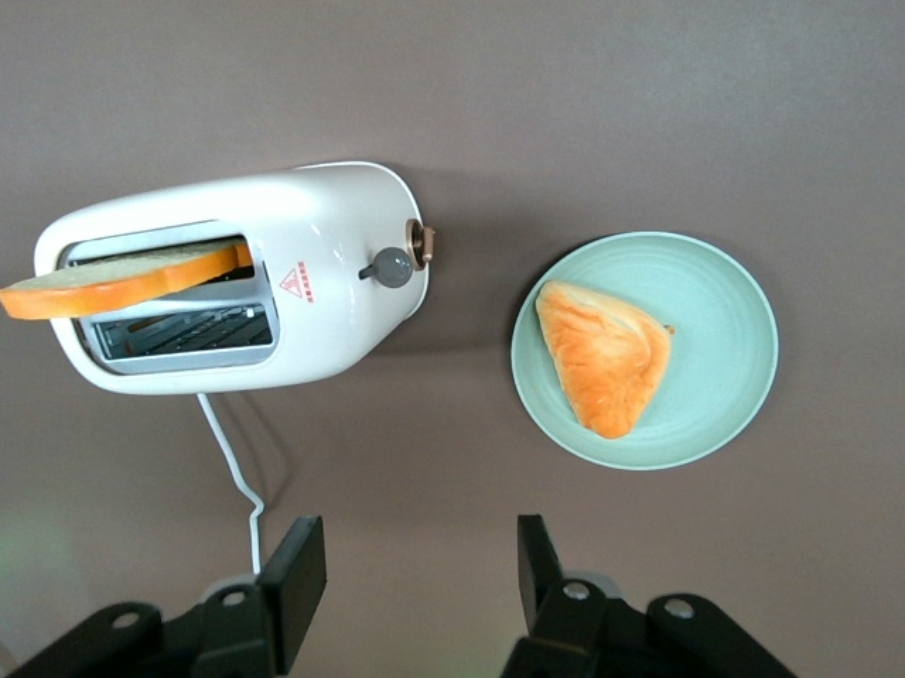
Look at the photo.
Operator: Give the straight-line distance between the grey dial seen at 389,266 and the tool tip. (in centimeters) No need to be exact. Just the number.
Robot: 19
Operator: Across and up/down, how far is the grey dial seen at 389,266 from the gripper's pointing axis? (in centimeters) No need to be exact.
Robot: left 3 and up 7
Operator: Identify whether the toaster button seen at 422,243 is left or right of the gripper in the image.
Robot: left
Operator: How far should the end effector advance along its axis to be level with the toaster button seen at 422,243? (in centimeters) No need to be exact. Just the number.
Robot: 27
